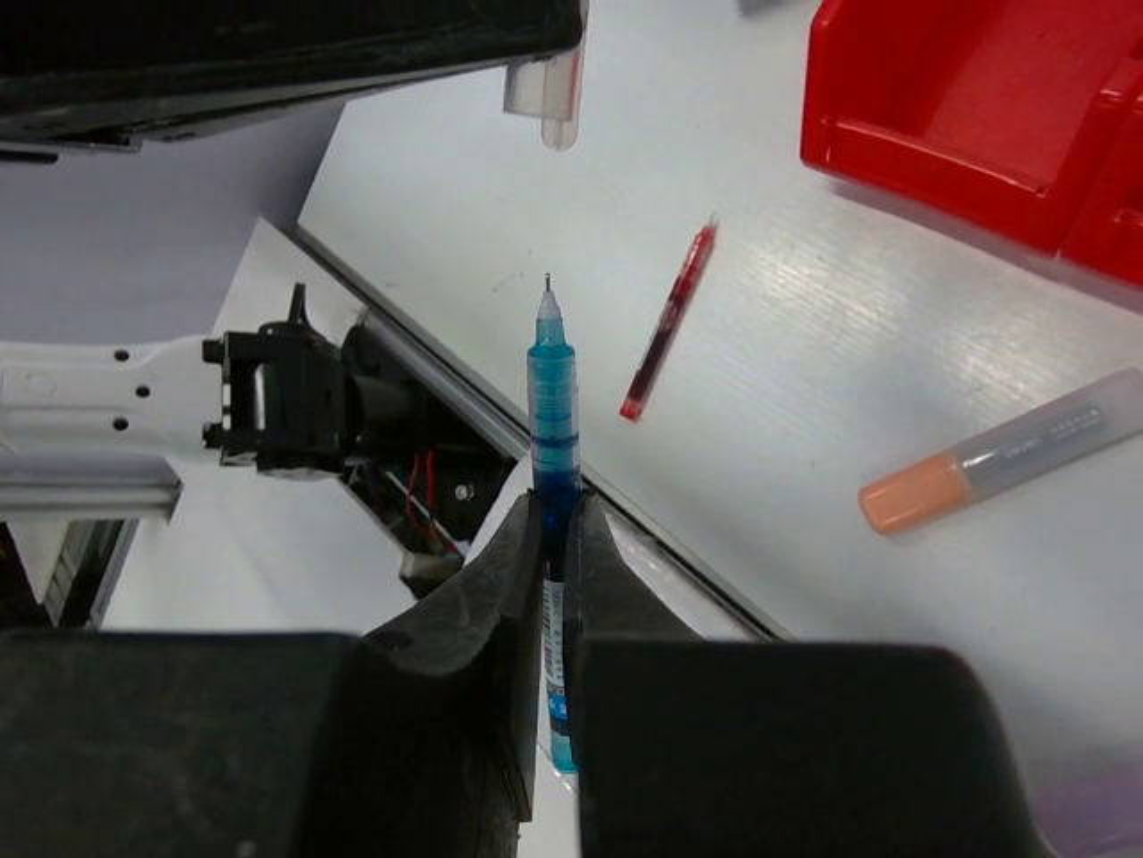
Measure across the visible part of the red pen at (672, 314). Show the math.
Real size: about 11.9 cm
Opposite edges: (627, 417), (713, 222)
Apparent size = sqrt((713 - 627)^2 + (417 - 222)^2) = 213 px
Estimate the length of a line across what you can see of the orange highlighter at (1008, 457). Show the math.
Real size: about 2.6 cm
Opposite edges: (995, 427), (1020, 484)
Apparent size = sqrt((1020 - 995)^2 + (484 - 427)^2) = 62 px
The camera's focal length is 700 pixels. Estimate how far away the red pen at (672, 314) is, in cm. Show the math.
Distance from the camera = focal length * real size / apparent size = 700 * 11.9 / 213 = 39.1 cm
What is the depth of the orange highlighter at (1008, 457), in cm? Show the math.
Distance from the camera = focal length * real size / apparent size = 700 * 2.6 / 62 = 29.4 cm
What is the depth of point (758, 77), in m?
0.380
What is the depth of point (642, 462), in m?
0.403
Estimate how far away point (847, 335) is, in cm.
34.1
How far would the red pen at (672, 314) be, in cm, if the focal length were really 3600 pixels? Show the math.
Distance from the camera = focal length * real size / apparent size = 3600 * 11.9 / 213 = 201.1 cm
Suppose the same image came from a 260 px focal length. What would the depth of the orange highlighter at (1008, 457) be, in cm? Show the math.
Distance from the camera = focal length * real size / apparent size = 260 * 2.6 / 62 = 10.9 cm
